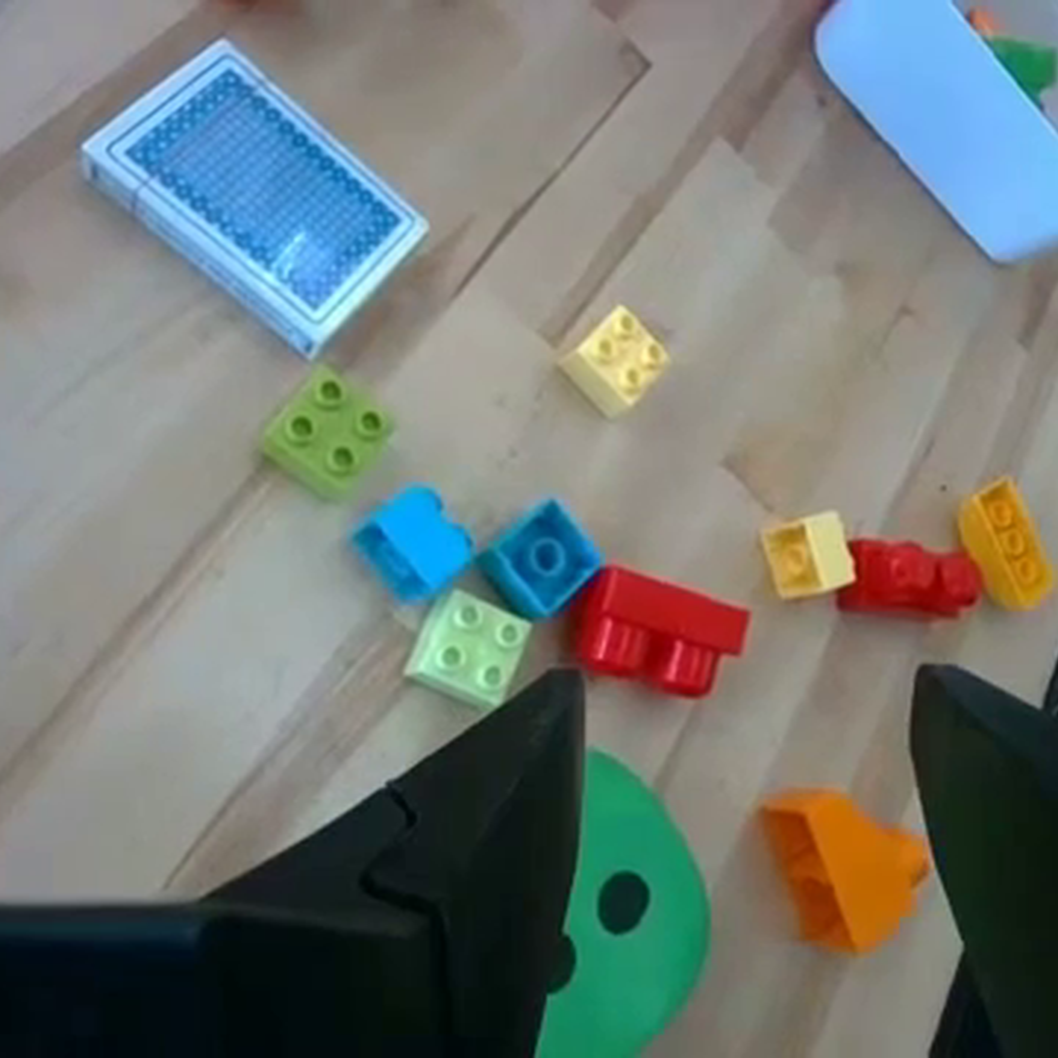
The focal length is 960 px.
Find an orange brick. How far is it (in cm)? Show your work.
Pixel: (841, 862)
Endpoints: (825, 788), (883, 942)
Apparent size = √((883 − 825)² + (942 − 788)²) = 165 px
Actual size ≈ 6.7 cm
Distance from the camera = focal length × actual size / apparent size = 960 × 6.7 / 165 = 39.0 cm
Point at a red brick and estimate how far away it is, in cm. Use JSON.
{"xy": [662, 624], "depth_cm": 35.6}
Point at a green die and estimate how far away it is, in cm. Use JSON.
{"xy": [618, 912], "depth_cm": 27.5}
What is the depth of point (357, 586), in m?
0.330
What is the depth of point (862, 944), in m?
0.378
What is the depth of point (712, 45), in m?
0.467
